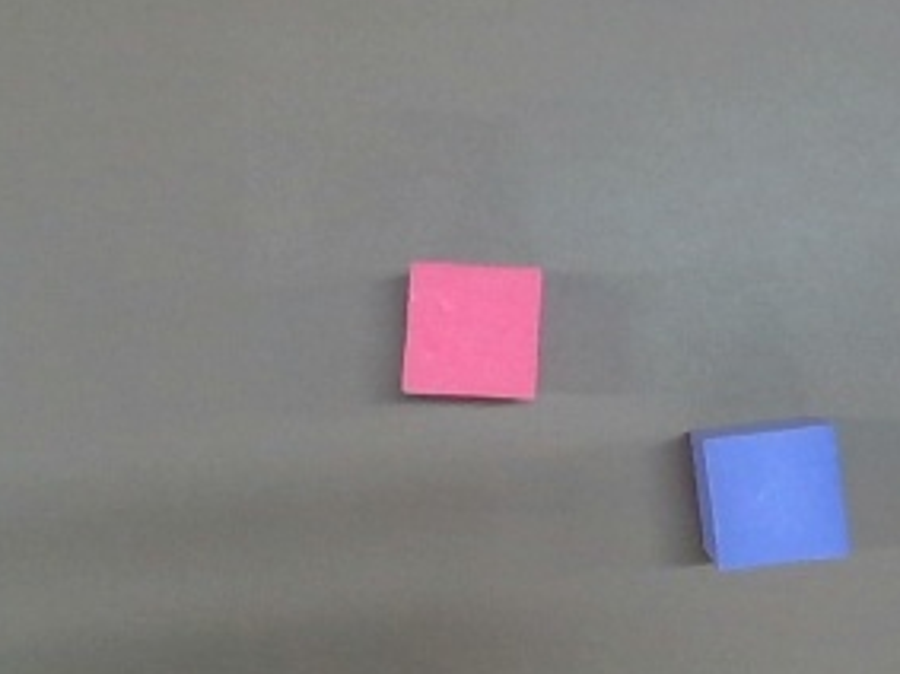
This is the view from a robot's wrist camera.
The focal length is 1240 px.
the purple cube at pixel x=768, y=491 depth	550 mm
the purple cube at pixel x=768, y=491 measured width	67 mm
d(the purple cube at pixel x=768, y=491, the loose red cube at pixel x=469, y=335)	150 mm
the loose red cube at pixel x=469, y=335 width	60 mm
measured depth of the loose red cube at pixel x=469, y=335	550 mm
